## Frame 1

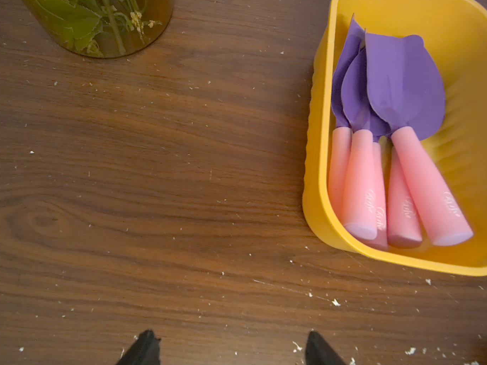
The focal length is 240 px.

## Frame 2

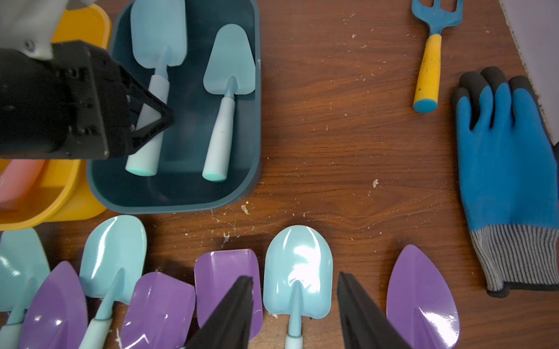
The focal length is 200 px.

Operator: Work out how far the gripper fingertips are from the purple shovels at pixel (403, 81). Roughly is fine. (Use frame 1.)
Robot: Approx. 0.27 m
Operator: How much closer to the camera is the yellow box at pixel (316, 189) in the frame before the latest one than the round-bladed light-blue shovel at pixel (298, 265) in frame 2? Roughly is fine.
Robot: 0.03 m
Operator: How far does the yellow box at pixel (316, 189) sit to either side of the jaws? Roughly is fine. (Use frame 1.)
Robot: Right: 0.07 m
